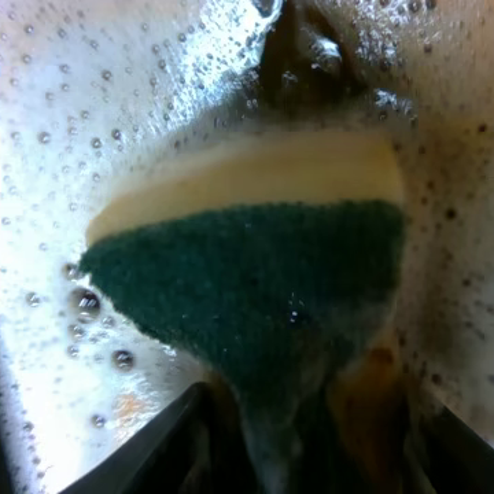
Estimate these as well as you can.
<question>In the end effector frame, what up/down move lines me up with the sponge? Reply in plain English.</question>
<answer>In the gripper frame, the vertical correction needed to align with the sponge is 4 centimeters up.</answer>
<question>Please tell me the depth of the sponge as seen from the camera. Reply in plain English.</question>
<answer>Along the camera's viewing axis, the sponge is 7 centimeters out.</answer>
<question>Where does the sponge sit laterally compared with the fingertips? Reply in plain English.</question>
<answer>The side offset from the fingertips to the sponge works out to 1 centimeter to the left.</answer>
